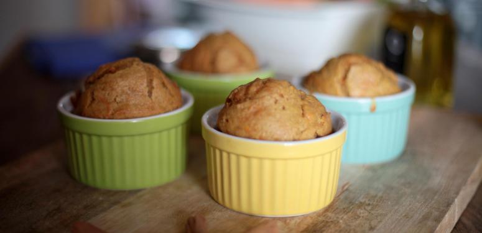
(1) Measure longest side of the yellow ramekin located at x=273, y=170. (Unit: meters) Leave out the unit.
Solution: 0.084
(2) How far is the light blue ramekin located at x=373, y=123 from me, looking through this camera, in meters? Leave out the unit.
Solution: 0.536
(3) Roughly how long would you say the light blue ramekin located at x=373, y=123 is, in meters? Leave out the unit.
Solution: 0.086
